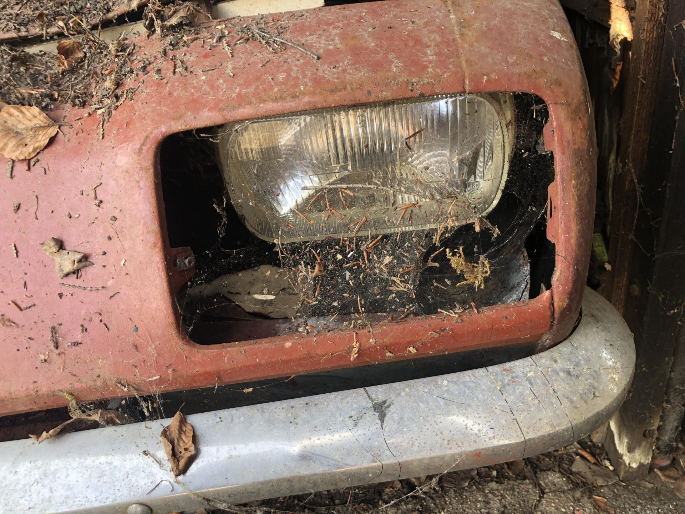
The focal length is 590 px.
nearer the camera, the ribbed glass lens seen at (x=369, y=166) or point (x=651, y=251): The ribbed glass lens seen at (x=369, y=166)
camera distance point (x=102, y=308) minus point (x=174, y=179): -0.076 meters
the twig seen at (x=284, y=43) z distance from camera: 0.414 meters
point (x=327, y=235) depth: 0.474 meters
